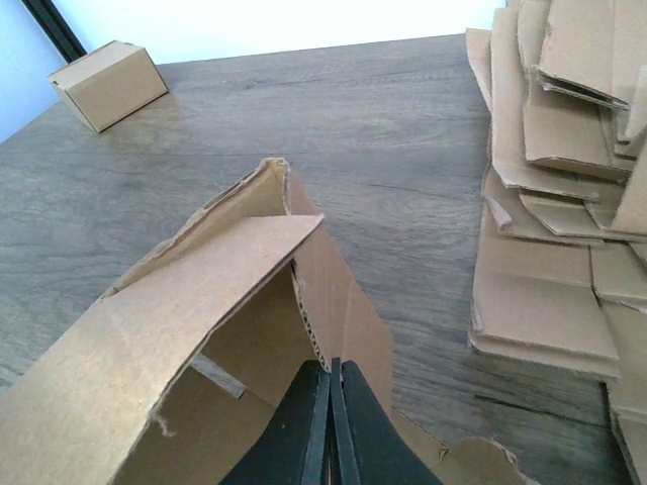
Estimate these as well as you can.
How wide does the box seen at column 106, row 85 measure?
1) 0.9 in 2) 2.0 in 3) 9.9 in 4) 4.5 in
4) 4.5 in
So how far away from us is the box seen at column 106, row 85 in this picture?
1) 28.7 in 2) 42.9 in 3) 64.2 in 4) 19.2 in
4) 19.2 in
